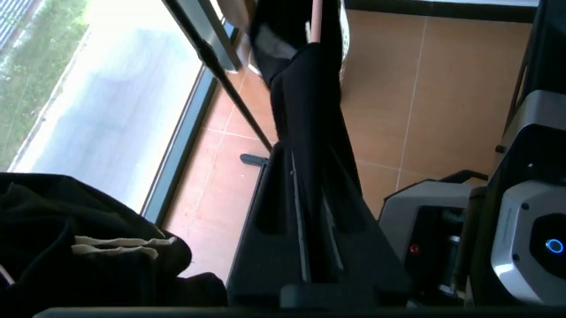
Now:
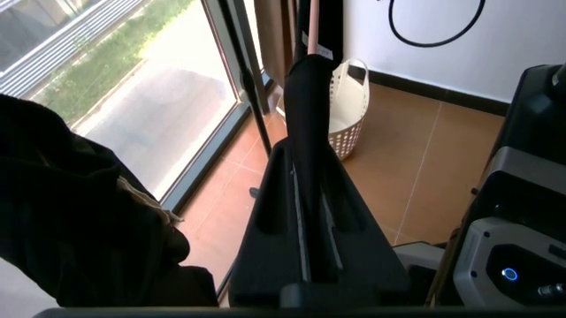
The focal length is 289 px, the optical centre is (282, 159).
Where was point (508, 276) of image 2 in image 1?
[553, 248]
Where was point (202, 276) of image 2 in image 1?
[210, 285]
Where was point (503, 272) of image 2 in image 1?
[547, 244]
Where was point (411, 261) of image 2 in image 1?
[419, 203]
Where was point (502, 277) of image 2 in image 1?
[546, 251]
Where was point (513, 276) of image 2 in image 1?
[558, 248]
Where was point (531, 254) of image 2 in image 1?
out of view
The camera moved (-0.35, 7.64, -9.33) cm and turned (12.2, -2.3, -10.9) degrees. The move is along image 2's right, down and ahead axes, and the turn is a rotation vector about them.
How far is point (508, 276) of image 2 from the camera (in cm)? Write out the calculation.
Match in image 1: (553, 248)
Lens distortion: small
With the camera's turn undone = (553, 248) rotated by (-12.2, 2.3, 10.9) degrees = (579, 389)
Disparity in y = 389 − 276 = 113 px
Pixels from centre = 389 − 159 = 230 px
Depth = (focal length × move down − pixels from centre × move ahead) / disparity = (289 × 7.64 − 230 × (-9.33)) / 113 = (2207.96 − (-2145.9)) / 113 = 4353.86 / 113 = 38.5 cm
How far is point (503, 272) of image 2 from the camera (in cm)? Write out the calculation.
Match in image 1: (547, 244)
Lens distortion: small
With the camera's turn undone = (547, 244) rotated by (-12.2, 2.3, 10.9) degrees = (572, 382)
Disparity in y = 382 − 272 = 110 px
Pixels from centre = 382 − 159 = 223 px
Depth = (focal length × move down − pixels from centre × move ahead) / disparity = (289 × 7.64 − 223 × (-9.33)) / 110 = (2207.96 − (-2080.59)) / 110 = 4288.55 / 110 = 39.0 cm
